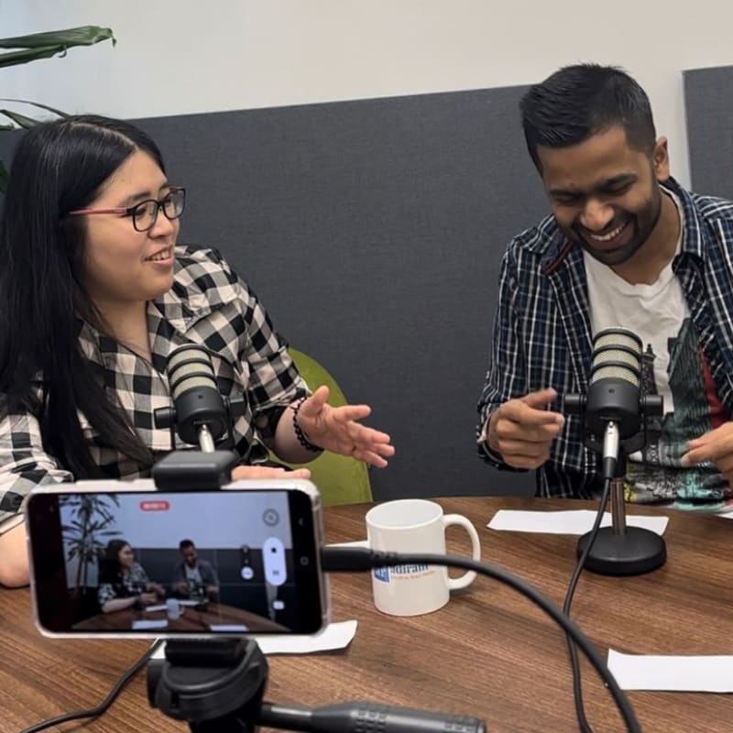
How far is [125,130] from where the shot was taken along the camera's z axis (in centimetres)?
135

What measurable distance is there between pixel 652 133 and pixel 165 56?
52.0 inches

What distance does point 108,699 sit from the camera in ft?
2.48

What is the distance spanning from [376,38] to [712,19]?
734mm

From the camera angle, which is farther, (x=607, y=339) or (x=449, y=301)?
(x=449, y=301)

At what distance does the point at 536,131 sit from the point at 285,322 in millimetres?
981

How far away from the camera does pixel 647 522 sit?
106 centimetres

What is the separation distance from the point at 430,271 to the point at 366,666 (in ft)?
4.57

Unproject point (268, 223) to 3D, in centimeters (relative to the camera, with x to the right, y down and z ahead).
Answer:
(-24, -35, 215)

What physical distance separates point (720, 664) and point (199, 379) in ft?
1.72

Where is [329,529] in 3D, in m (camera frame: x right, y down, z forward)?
(-0.05, 0.20, 1.12)

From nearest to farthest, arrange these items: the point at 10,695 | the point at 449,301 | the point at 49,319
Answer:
1. the point at 10,695
2. the point at 49,319
3. the point at 449,301

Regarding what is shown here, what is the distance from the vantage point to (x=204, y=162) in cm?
215

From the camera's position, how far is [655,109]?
1954 millimetres

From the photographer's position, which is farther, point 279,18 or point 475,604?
point 279,18

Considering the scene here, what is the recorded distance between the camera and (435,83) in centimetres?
206

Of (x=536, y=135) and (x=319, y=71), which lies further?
(x=319, y=71)

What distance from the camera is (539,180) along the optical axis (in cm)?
200

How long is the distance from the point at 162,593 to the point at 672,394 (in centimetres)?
105

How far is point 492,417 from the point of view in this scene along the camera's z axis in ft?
4.16

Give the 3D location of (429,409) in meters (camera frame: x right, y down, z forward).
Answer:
(0.15, 0.10, 2.16)

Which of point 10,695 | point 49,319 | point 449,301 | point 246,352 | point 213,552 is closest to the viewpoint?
point 213,552

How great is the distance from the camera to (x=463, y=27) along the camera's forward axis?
2025 millimetres
